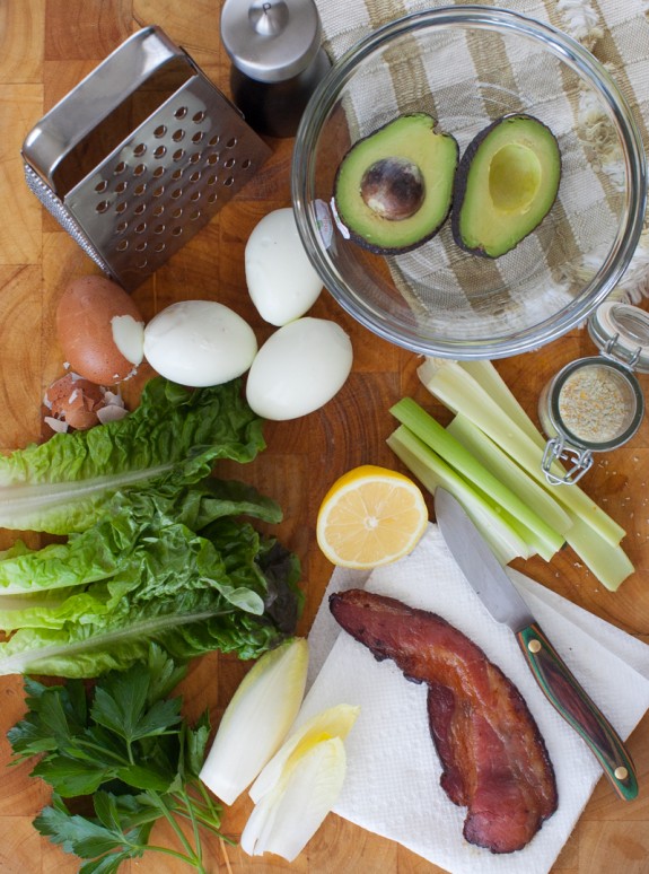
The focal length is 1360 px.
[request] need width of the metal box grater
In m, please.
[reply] 0.101 metres wide.
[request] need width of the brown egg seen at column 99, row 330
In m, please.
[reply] 0.042 metres wide.
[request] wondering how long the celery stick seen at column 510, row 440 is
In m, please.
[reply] around 0.133 metres
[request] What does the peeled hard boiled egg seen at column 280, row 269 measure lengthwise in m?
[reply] 0.054 metres, roughly.
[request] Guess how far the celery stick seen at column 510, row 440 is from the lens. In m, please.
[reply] 0.690 metres from the camera.
